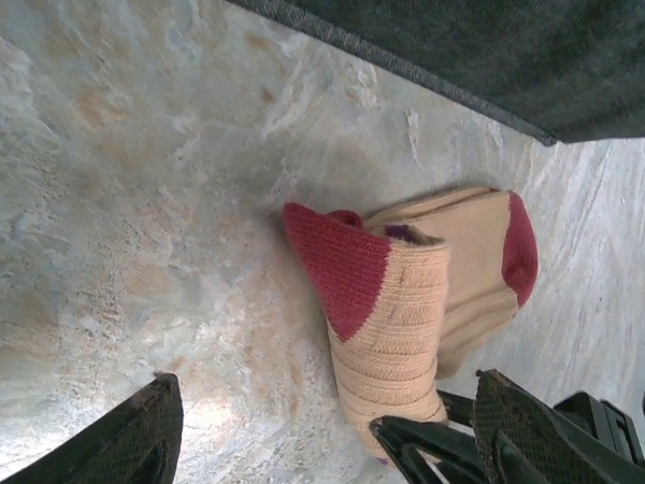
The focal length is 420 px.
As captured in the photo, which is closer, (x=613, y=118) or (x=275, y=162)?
(x=275, y=162)

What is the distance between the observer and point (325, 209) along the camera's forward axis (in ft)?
0.547

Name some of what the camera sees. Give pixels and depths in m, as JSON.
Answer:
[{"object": "peach sock", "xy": [395, 325], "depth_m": 0.136}]

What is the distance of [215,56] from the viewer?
132 mm

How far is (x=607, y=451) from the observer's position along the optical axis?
6.0 cm

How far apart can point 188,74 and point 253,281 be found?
0.069m

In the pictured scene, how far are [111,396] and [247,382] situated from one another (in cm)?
4.6

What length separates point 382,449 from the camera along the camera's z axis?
17.3 cm

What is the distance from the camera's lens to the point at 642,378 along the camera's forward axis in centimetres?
54.8

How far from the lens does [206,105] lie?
5.19 inches

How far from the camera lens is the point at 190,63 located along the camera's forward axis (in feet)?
0.417

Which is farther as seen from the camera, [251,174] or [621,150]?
[621,150]

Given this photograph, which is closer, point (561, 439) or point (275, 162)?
point (561, 439)

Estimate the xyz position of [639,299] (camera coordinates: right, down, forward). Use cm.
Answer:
(37.5, 6.8, 49.1)

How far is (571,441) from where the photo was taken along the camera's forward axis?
6.2 cm

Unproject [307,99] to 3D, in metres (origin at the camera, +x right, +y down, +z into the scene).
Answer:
(-0.005, -0.052, 0.156)

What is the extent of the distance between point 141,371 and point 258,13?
120 millimetres

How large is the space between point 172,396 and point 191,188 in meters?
0.065
